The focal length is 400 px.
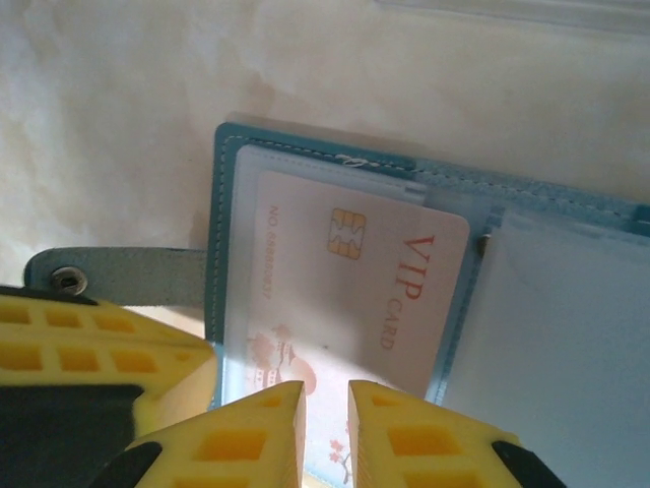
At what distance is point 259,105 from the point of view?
10.9cm

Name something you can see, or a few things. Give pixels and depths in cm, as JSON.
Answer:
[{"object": "card", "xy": [355, 285], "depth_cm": 9.8}]

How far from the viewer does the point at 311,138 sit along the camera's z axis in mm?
102

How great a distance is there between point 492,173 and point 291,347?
0.069 metres

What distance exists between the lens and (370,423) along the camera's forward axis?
0.070m

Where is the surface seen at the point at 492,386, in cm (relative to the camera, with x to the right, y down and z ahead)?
(3.7, 3.1, 8.8)

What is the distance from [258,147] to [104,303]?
0.208 ft

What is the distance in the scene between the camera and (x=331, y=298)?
4.04 inches

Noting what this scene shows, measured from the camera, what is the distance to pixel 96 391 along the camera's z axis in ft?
0.250

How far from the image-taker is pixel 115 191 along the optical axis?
0.145m

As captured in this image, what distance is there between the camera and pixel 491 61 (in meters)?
0.081

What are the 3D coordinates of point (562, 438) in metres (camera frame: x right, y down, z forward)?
(0.051, 0.041, 0.085)

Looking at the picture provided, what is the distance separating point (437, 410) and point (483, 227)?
0.038m

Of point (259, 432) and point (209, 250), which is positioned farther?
point (209, 250)

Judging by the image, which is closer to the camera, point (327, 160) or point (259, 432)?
point (259, 432)

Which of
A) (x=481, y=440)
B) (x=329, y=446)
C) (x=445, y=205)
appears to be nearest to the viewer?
(x=481, y=440)

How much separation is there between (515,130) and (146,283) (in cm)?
11.6

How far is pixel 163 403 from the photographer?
3.31 inches
